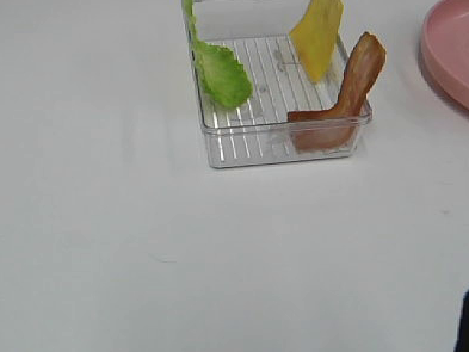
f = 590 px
| left or right the bacon strip located at (x=350, y=92) | Right. |
